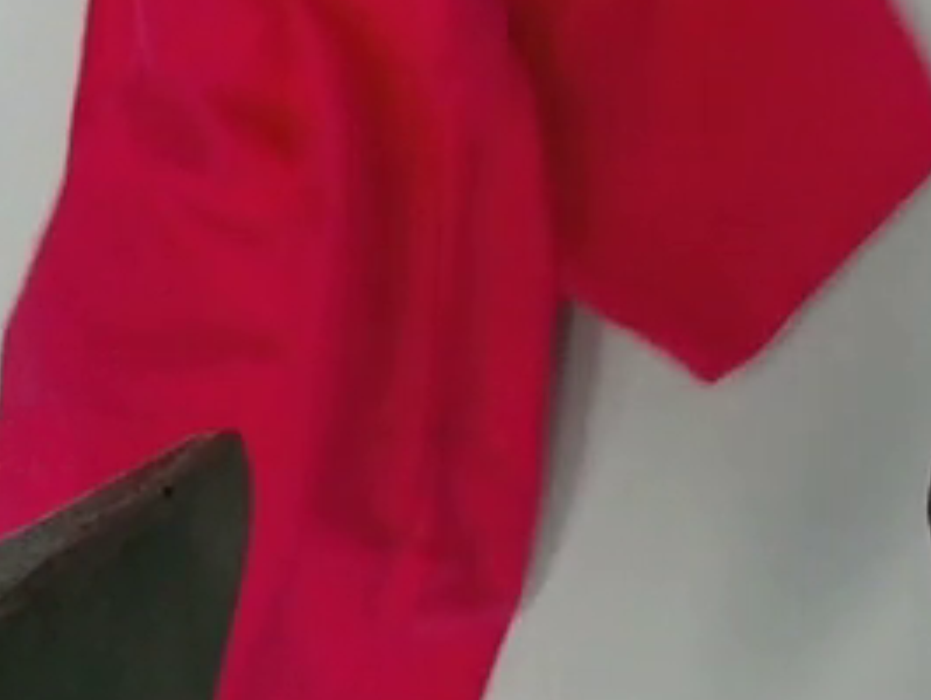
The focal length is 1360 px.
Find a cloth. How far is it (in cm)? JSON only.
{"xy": [488, 19], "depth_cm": 33.8}
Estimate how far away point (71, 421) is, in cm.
36.5
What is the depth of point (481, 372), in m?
0.341
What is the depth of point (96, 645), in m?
0.104
